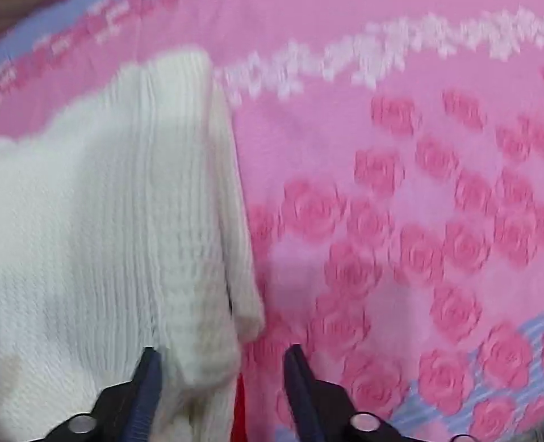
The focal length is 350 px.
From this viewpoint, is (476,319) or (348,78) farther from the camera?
(348,78)

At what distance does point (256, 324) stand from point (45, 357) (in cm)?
11.0

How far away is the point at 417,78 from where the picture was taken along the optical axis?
0.24 meters

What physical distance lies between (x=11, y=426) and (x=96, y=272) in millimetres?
103

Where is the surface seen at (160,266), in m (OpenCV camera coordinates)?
(-0.044, 0.018, 0.133)

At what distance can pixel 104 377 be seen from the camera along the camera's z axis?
0.13 m

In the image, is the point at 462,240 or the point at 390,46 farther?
the point at 390,46

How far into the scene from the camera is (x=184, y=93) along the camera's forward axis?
0.17 metres

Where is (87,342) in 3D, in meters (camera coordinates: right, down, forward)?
(-0.084, 0.054, 0.138)

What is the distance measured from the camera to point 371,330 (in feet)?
0.57

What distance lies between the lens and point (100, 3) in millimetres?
407

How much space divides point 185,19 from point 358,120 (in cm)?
22.9

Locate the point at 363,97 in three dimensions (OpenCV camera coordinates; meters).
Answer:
(0.068, -0.090, 0.240)

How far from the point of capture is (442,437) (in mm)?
142

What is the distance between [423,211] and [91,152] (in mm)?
195

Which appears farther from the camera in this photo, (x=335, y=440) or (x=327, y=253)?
(x=327, y=253)

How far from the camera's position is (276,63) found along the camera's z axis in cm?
26.9

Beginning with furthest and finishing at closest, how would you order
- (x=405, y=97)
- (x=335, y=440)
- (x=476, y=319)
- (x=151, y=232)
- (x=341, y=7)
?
(x=341, y=7) > (x=405, y=97) > (x=476, y=319) > (x=151, y=232) > (x=335, y=440)

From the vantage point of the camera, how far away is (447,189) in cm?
20.1

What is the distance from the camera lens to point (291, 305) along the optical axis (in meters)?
0.19

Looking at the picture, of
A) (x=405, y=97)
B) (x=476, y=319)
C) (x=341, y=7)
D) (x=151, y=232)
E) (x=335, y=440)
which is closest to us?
(x=335, y=440)

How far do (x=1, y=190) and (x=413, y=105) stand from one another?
29.3 centimetres

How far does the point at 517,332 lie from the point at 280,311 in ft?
0.46
